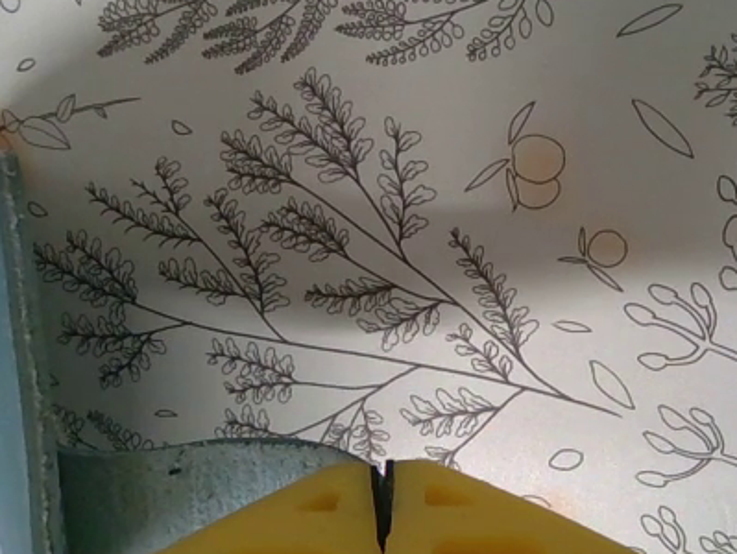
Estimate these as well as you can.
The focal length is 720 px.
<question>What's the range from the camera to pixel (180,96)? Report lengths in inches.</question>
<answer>~5.5 in</answer>
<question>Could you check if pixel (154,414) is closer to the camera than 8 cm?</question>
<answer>no</answer>
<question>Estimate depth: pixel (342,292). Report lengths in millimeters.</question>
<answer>~141 mm</answer>
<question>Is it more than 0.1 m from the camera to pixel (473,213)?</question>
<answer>yes</answer>
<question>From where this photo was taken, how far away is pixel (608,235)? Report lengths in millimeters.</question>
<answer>~129 mm</answer>
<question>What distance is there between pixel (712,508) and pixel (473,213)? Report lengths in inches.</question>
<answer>~2.8 in</answer>
